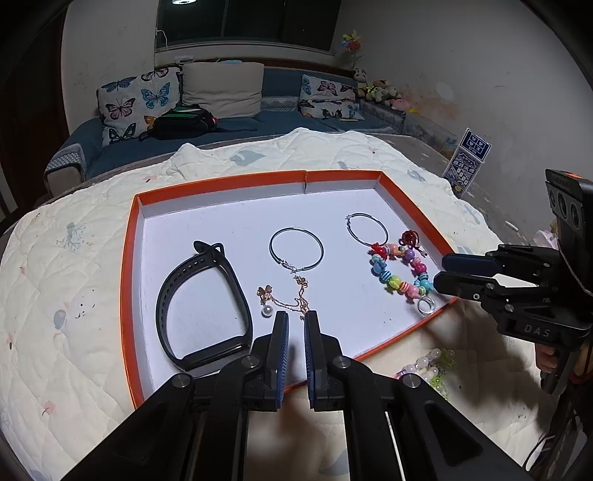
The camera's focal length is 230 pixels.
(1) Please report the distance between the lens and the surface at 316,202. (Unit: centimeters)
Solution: 25.2 cm.
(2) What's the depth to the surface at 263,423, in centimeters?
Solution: 11.3 cm.
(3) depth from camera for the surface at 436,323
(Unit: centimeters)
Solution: 18.0 cm.
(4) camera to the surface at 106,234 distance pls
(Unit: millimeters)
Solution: 176 mm.
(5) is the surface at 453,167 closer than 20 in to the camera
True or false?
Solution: True.
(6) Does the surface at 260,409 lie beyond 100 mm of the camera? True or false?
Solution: False.
